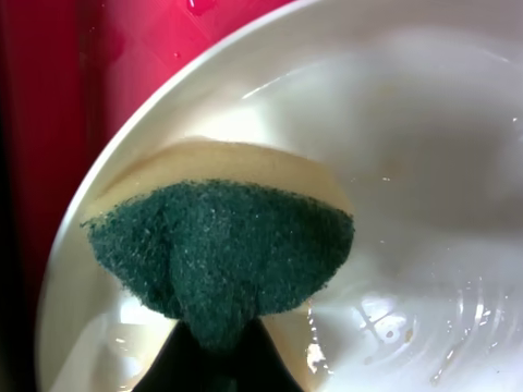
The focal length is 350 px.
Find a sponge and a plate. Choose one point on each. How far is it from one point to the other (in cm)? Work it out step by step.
Sponge: pixel (219, 227), depth: about 7.2 cm
Plate: pixel (409, 90), depth: about 8.7 cm
Offset in the image plane: about 5.7 cm
Depth offset = 8.7 - 7.2 = 1.5 cm
Straight-line distance = sqrt(offset in the image plane^2 + depth offset^2) = sqrt(5.7^2 + 1.5^2) = 5.9 cm
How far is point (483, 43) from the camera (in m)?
0.084
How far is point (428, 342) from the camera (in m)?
0.107
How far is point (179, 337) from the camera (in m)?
0.073
